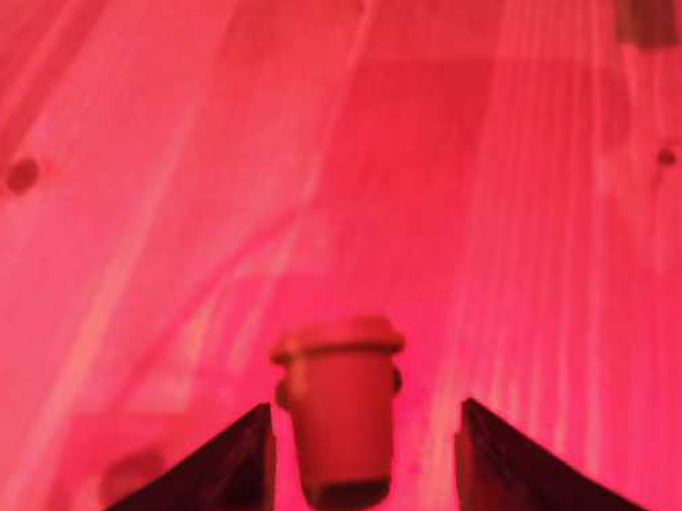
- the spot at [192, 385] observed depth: 15 cm
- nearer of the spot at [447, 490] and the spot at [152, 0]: the spot at [447, 490]
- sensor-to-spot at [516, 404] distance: 14 cm
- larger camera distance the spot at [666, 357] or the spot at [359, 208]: the spot at [359, 208]
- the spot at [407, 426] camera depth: 14 cm
